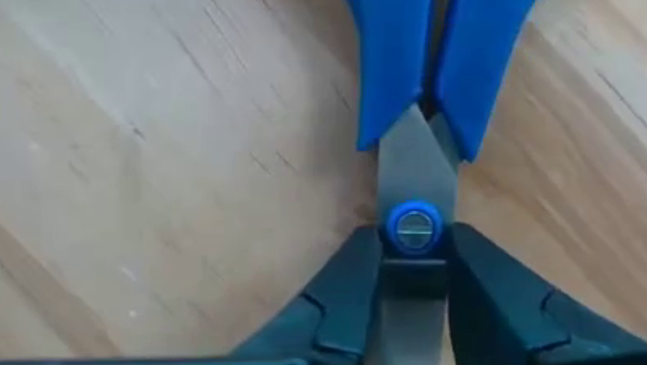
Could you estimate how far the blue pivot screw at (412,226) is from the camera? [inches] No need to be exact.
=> 4 inches
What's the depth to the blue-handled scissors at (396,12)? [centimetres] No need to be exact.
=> 9 centimetres
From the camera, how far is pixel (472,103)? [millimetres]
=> 98 millimetres
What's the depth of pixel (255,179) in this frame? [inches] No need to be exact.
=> 4 inches
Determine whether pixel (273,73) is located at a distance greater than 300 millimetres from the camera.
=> No
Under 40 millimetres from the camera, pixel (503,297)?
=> No
